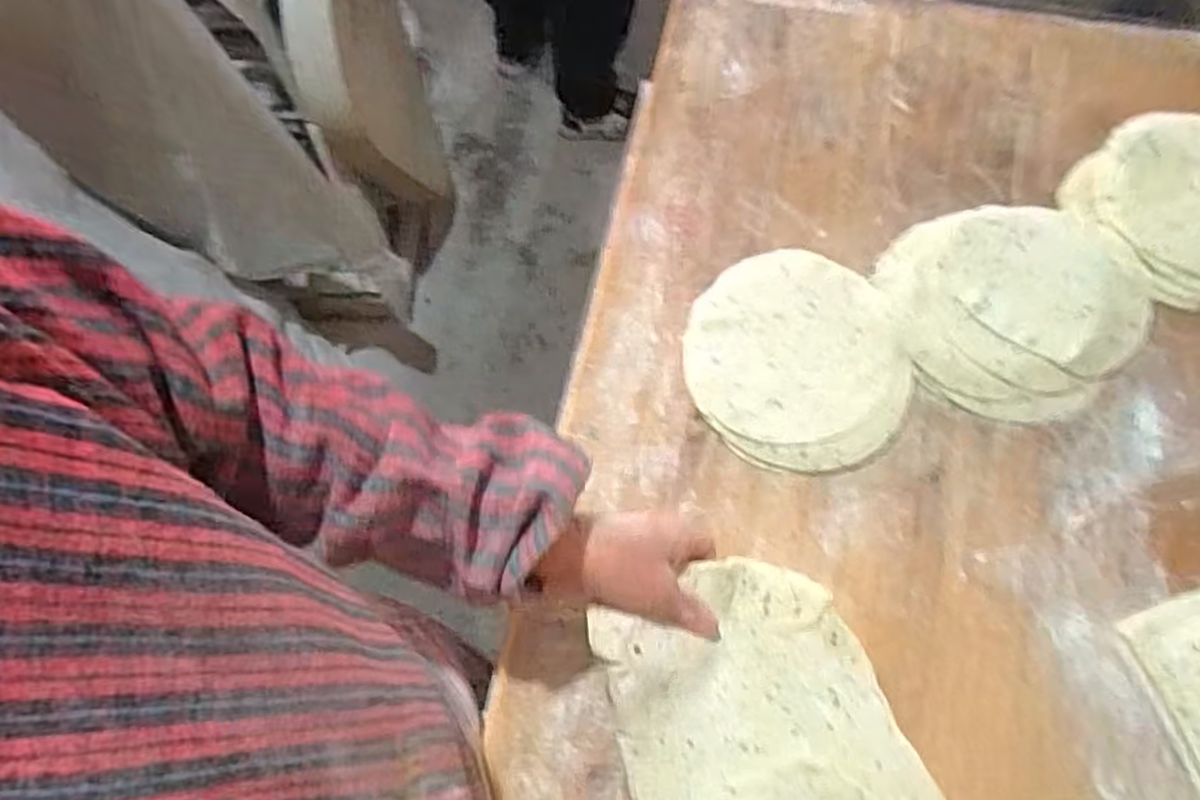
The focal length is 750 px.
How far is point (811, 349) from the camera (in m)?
0.54
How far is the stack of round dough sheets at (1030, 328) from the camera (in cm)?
55.6
